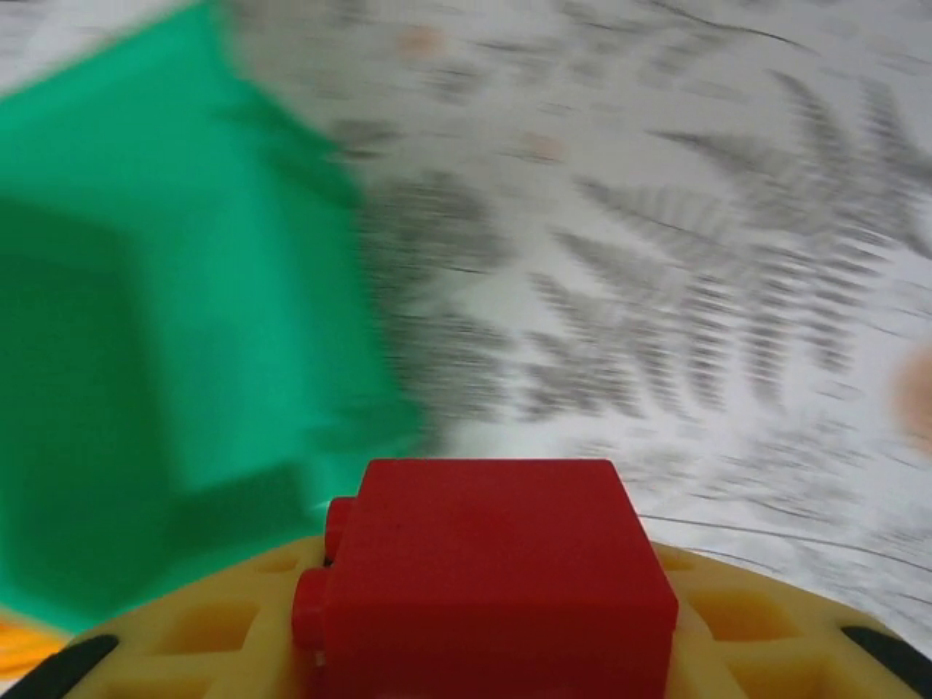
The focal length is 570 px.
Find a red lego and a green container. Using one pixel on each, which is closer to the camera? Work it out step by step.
Red lego: at (484, 578), depth ≈ 6.2 cm
Green container: at (198, 389), depth ≈ 23.4 cm
Comparison: 6.2 < 23.4
Closer to the camera: red lego
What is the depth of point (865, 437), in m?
0.180
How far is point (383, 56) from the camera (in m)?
0.223
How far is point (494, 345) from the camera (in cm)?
20.9
